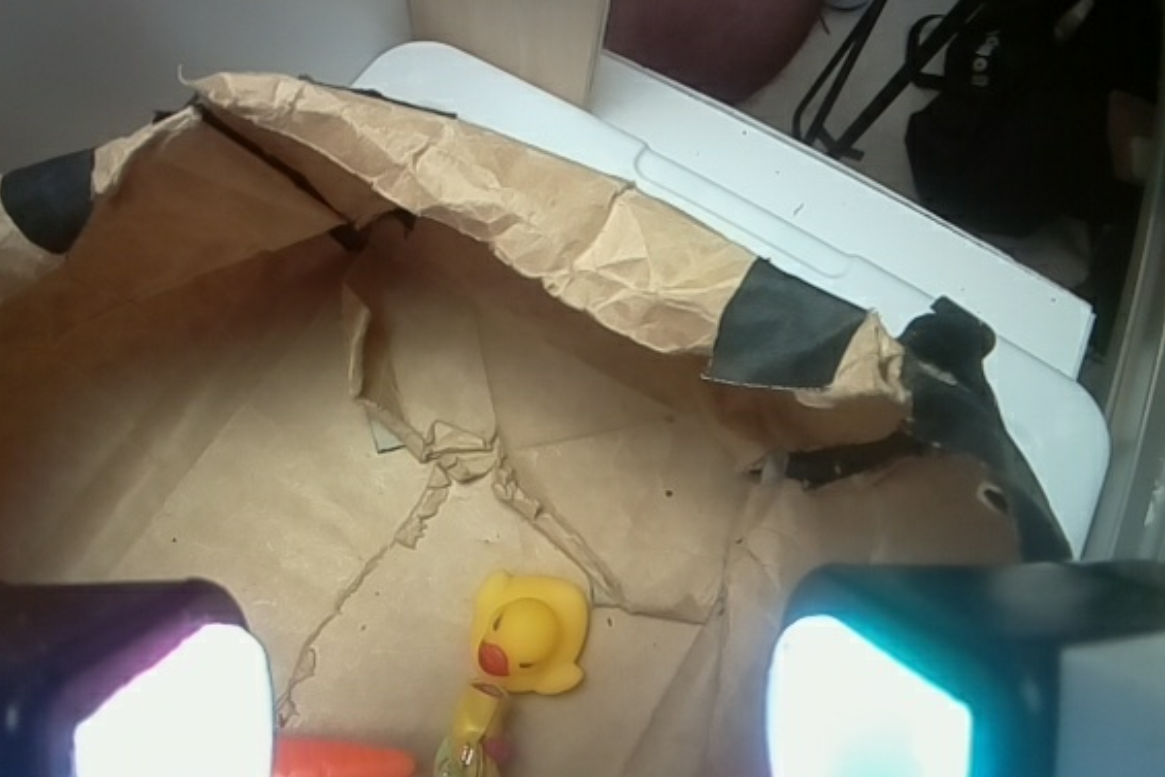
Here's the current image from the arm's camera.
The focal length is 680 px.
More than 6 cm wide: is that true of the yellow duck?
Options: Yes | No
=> No
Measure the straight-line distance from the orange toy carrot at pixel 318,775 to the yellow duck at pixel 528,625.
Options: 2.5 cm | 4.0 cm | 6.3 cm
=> 6.3 cm
